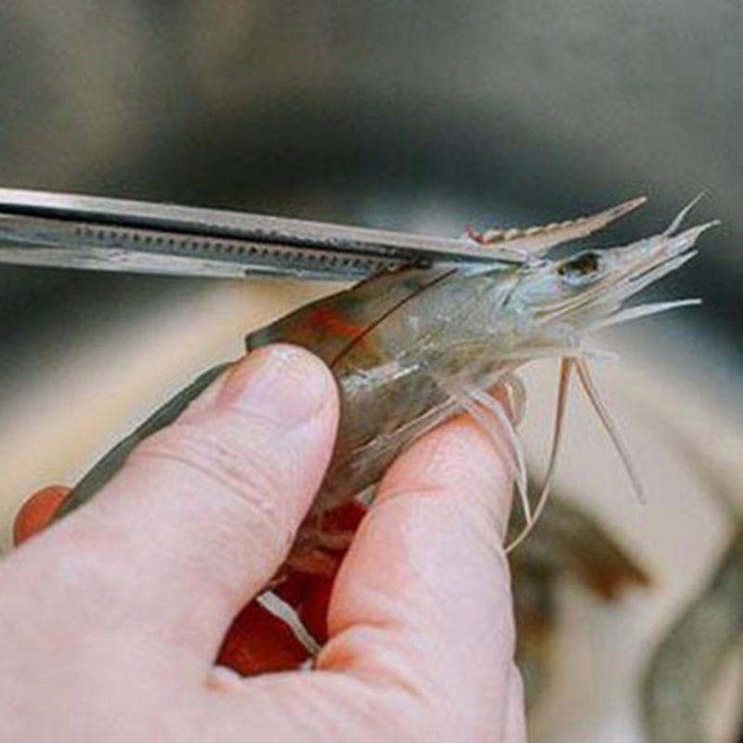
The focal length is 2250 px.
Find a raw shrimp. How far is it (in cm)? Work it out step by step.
Location: (448, 352)
Opposite edges: (58, 514), (703, 227)
Size in pixels = √((703 - 58)² + (514 - 227)²) = 706 px
Physical size ≈ 10.8 cm
Distance = focal length × physical size / size in pixels = 2250 × 10.8 / 706 = 34.4 cm
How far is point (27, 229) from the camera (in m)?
0.326
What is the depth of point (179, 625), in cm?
28.2
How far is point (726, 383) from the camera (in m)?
0.494
